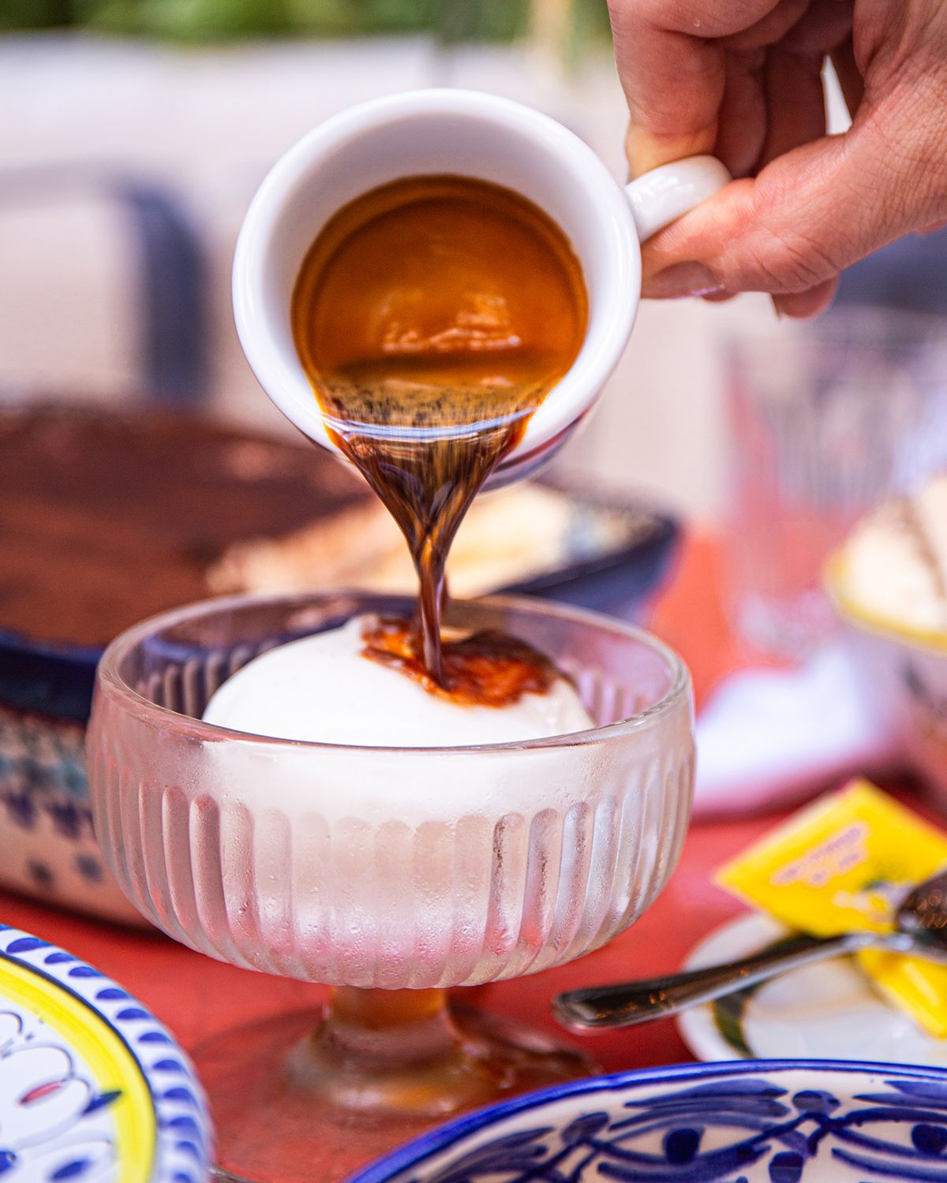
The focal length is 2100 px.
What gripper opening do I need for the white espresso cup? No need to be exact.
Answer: Approx. 7cm
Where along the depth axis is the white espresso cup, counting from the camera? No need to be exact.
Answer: Approx. 36cm
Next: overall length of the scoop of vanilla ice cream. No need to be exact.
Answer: Approx. 6cm
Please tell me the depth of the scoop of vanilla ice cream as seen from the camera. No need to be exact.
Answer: Approx. 34cm
